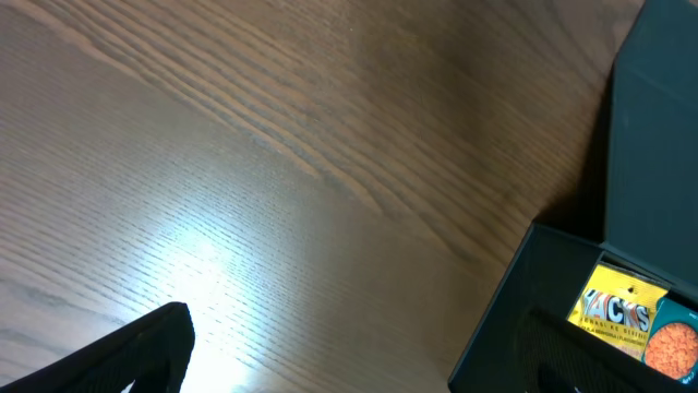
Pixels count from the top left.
In the actual world, the spot at (394,333) is how far from the spot at (305,255)?
[1] 11.3 cm [2] 3.6 cm [3] 2.0 cm [4] 6.4 cm
1

Quick one: depth of the spot at (336,23)?
[1] 47.6 cm [2] 16.9 cm [3] 28.4 cm
3

Judging from the image, how far is the spot at (359,121) from the spot at (336,23)?
[1] 1.9 cm [2] 8.0 cm [3] 0.9 cm [4] 3.9 cm
2

Which one's nearer, the spot at (440,347) or the spot at (118,22)?
[1] the spot at (440,347) [2] the spot at (118,22)
2

How far apart, point to point, are the spot at (440,347) and the spot at (483,209)?
[1] 30.4 cm [2] 14.0 cm [3] 6.5 cm [4] 66.1 cm
2

what is distance of the spot at (483,209) to the camera
[1] 32.5 cm [2] 144.3 cm [3] 304.1 cm [4] 68.4 cm
1

If I'm looking through this camera, how far away is the spot at (359,121)?
[1] 48.8 cm [2] 29.8 cm [3] 80.0 cm
2

